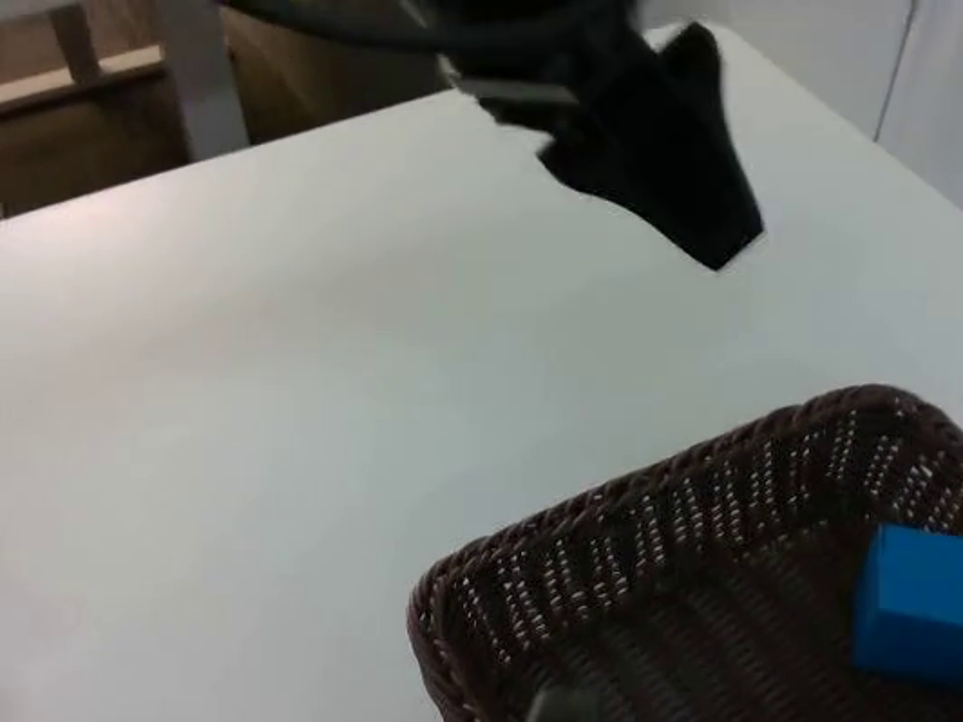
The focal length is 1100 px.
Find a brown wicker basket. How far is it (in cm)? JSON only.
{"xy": [545, 536], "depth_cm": 51.0}
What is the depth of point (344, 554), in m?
0.58
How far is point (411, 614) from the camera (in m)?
0.48
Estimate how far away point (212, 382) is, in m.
0.65
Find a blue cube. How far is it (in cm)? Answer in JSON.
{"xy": [924, 603], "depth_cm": 49.3}
